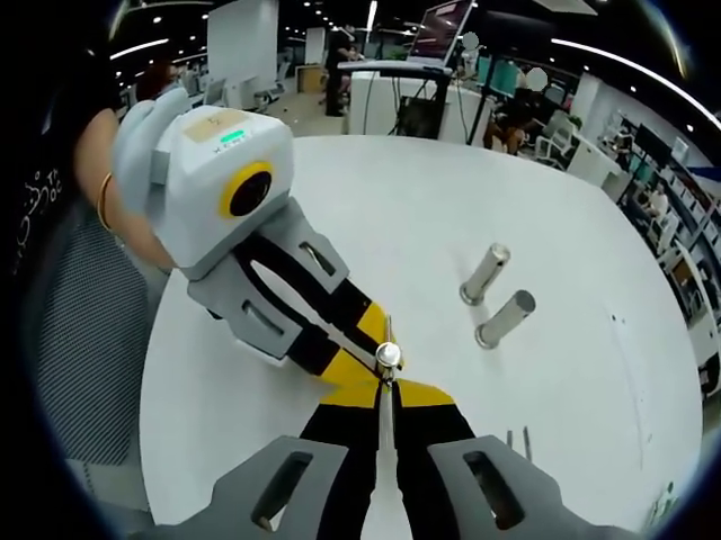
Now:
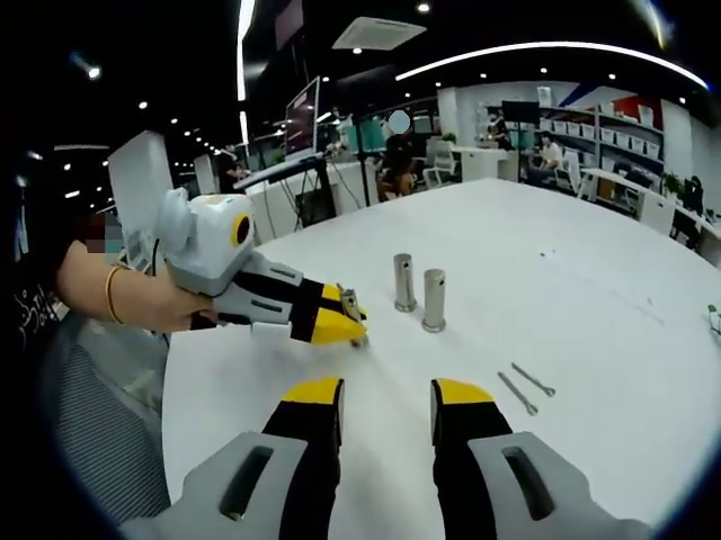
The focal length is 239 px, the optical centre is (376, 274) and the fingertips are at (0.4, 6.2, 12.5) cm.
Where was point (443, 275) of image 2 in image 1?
[532, 310]
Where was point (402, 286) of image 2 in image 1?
[482, 276]
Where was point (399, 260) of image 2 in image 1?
[497, 252]
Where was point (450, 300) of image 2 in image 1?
[518, 329]
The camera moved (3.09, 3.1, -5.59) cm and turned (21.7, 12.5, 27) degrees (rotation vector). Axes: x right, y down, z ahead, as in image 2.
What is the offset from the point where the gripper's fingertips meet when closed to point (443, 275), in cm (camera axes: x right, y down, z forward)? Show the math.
Match in image 1: (532, 310)
Lens distortion: too large to triangulate
Depth: about 20.8 cm
Right of the camera: about 6.0 cm
Down from the camera: about 0.0 cm
Offset = (right, down, depth) - fingertips = (6.0, 0.0, 20.8) - (0.4, 6.2, 12.5) = (5.6, -6.2, 8.3) cm
Is that point where the fingertips would close? no
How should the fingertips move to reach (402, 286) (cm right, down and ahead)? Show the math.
Match in image 1: (482, 276)
Lens distortion: small
Without the rotation = (482, 276) rotated by (-21.7, -12.5, -27) degrees = (439, 328)
Parallax in y = 328 - 286 = 42 px
Pixels from centre = 328 - 274 = 54 px
Depth = (focal length * move down - pixels from centre * move ahead) / parallax = (239 * 3.1 - 54 * (-5.59)) / 42 = (740.9 - (-301.86)) / 42 = 1042.76 / 42 = 24.8 cm
Right of the camera = (x - centre x) * depth / focal length = (402 - 376) * 24.8 / 239 = 2.7 cm
Down from the camera = (y - centre y) * depth / focal length = (286 - 274) * 24.8 / 239 = 1.2 cm
Offset = (right, down, depth) - fingertips = (2.7, 1.2, 24.8) - (0.4, 6.2, 12.5) = (2.3, -5.0, 12.3) cm
Is that point where the fingertips would close? no
